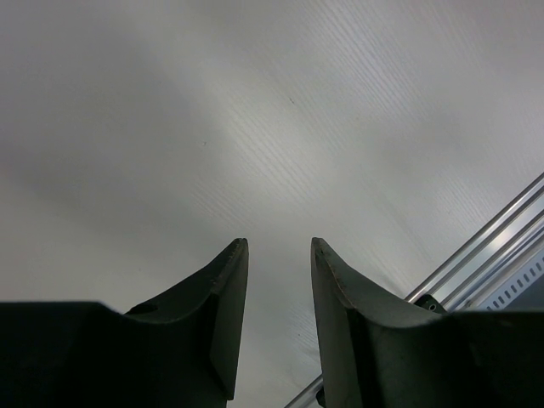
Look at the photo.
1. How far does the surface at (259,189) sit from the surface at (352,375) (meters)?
I get 0.261 m.
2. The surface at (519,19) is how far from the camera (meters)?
I'd estimate 0.321 m.
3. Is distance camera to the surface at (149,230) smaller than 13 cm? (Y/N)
N
